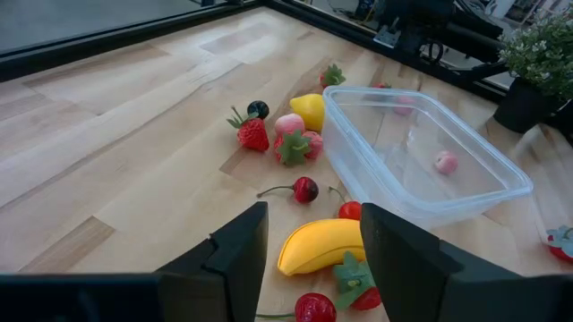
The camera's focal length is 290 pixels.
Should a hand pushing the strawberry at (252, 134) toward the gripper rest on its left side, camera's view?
Yes.

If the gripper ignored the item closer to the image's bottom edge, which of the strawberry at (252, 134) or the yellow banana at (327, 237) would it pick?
The strawberry.

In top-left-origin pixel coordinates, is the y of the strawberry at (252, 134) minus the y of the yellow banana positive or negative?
Negative.

